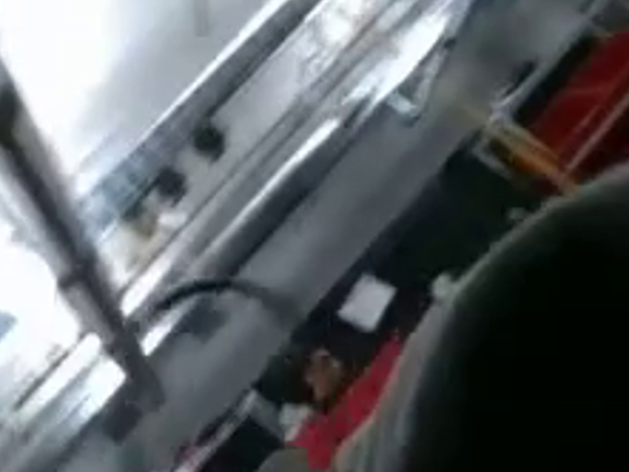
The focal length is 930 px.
Is the spot at (x=106, y=89) further back in the scene than the spot at (x=44, y=245)?
Answer:
Yep.
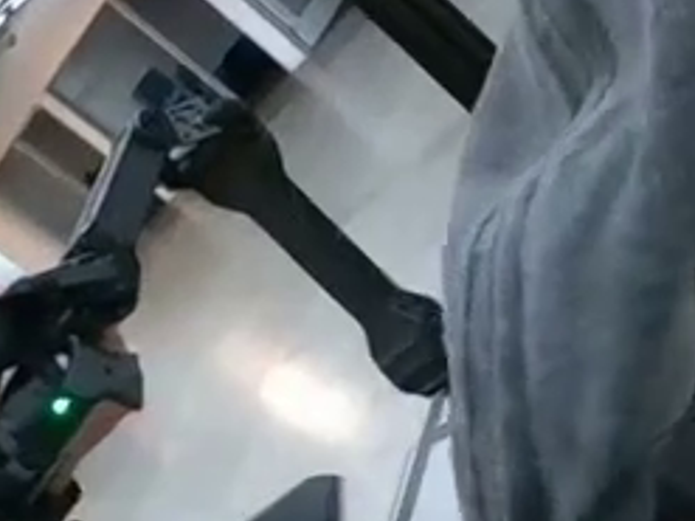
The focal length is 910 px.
Is the spot at (x=417, y=381) further back in the scene than the spot at (x=547, y=516)?
Answer:
Yep.
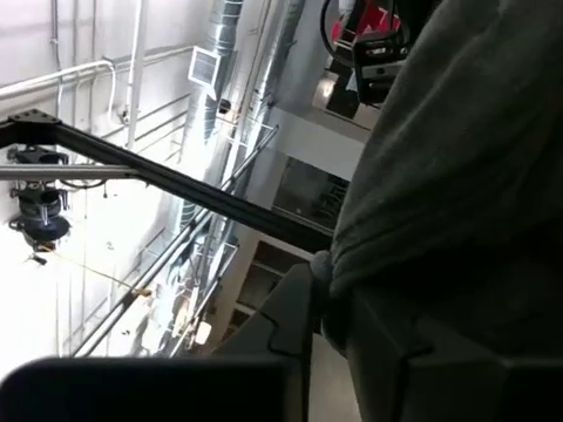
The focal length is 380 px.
Is the spot at (x=99, y=204) further back in the scene than the spot at (x=361, y=60)?
Answer:
Yep.
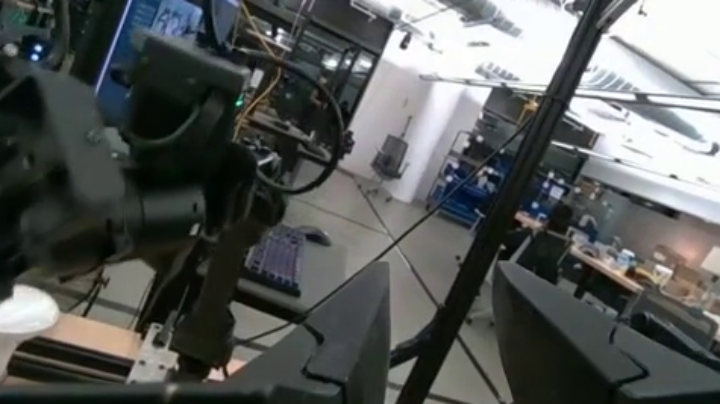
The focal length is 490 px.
Is the spot at (x=72, y=174) further back in the scene than the spot at (x=31, y=351)?
Answer:
Nope.
